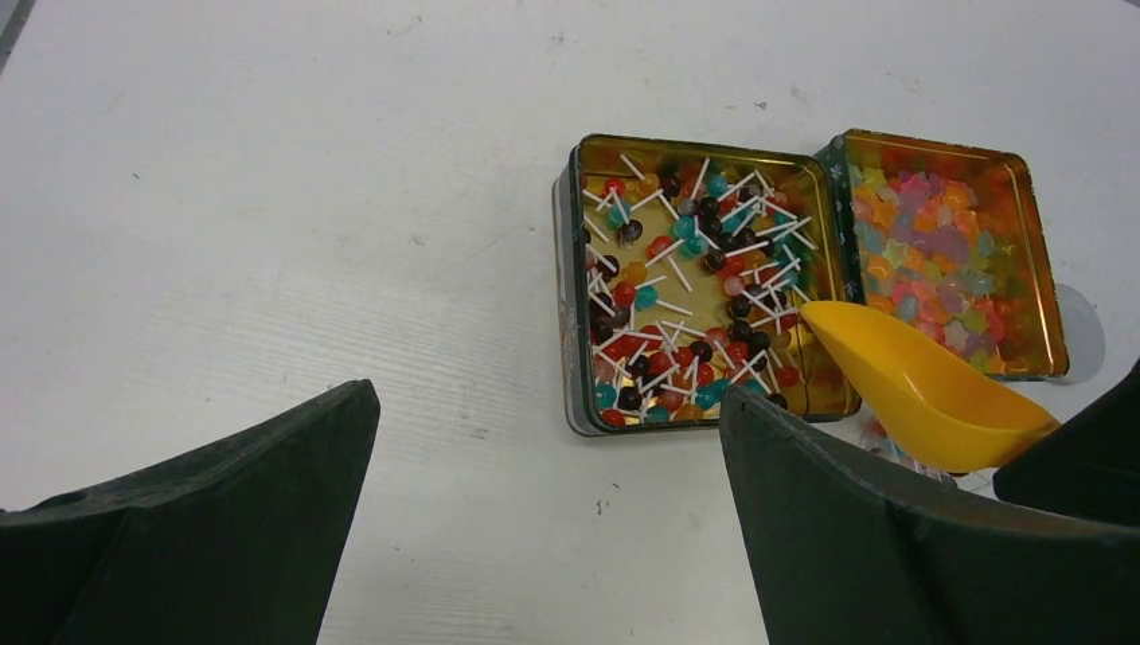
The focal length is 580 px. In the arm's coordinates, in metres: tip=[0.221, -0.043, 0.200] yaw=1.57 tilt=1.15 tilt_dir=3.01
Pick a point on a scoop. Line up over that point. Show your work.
Scoop: pixel (963, 423)
Going straight down, the gripper lands at: (461, 438)
Error right in the image ≈ 0.202 m
Error up in the image ≈ 0.003 m
Image right, in the arm's axes = (cos(yaw), sin(yaw)) = (cos(1.57), sin(1.57)) = (0.001, 1.000)
Image up, in the arm's axes = (-sin(yaw), cos(yaw)) = (-1.000, 0.001)
Move = error right × image right + error up × image up = 0.202 × (0.001, 1.000) + 0.003 × (-1.000, 0.001) = (-0.003, 0.202) m
Target = tip + move = (0.221, -0.043) + (-0.003, 0.202) = (0.218, 0.159) m
Length of the move = √((-0.003)² + 0.202²) = 0.202 m
Already lined up (within 0.02 m)? 0.202 ≥ 0.02, so no
